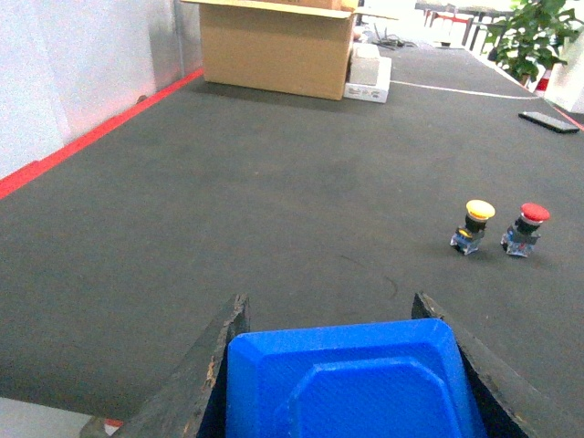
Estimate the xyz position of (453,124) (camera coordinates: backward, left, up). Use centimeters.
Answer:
(-108.7, -45.0, 30.7)

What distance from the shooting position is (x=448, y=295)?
494mm

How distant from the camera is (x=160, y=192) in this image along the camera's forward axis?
0.65m

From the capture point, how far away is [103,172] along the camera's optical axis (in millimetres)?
692

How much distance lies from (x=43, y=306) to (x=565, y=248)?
0.76m

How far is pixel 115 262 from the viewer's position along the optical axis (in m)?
0.50

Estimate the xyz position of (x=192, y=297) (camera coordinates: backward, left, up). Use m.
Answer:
(-0.461, 0.135, -0.086)

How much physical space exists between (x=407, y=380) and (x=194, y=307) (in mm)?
418

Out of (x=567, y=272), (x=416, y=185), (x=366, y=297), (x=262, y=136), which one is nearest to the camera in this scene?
(x=366, y=297)

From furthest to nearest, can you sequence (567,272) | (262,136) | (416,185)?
(262,136), (416,185), (567,272)

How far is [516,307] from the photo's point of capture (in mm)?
487

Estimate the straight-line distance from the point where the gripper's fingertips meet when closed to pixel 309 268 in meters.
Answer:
0.42

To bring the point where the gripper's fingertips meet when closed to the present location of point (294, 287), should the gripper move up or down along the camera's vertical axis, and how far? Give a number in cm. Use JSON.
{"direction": "down", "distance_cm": 5.6}

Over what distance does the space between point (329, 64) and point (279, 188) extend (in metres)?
0.61

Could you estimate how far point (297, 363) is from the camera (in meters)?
0.06

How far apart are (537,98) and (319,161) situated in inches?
44.50

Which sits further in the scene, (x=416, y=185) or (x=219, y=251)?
(x=416, y=185)

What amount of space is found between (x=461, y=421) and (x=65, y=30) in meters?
0.94

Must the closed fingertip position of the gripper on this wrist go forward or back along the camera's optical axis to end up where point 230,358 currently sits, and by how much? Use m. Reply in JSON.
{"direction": "back", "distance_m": 0.028}

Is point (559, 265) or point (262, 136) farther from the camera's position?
point (262, 136)

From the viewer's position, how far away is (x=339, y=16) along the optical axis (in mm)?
955

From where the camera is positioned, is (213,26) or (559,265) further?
(213,26)

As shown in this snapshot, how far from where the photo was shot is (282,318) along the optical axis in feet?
1.45

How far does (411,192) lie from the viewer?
0.72 meters

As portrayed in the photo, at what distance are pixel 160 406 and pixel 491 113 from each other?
4.567 feet

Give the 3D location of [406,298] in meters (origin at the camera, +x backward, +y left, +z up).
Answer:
(-0.483, -0.138, -0.092)

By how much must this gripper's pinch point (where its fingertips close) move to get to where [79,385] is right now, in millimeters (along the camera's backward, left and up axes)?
(-268, 230, -135)
